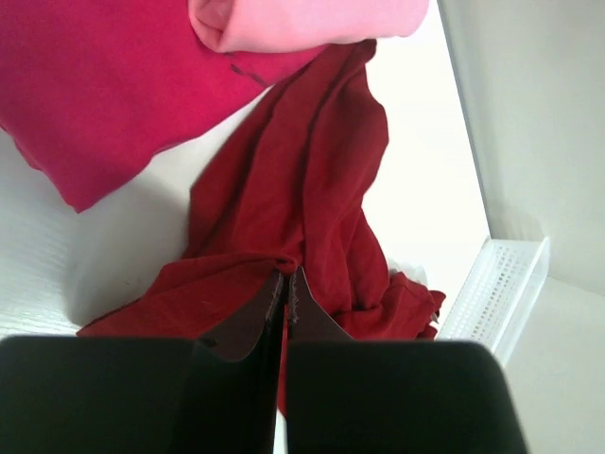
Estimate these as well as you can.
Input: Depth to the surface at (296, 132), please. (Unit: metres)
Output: 0.277 m
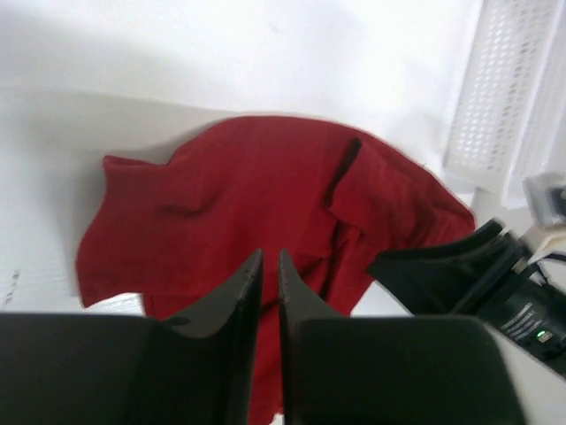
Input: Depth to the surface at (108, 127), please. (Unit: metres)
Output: 0.197 m
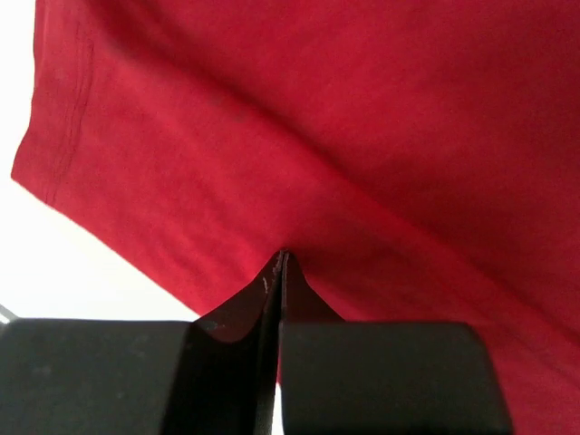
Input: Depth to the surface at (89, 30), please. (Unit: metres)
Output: 0.136 m
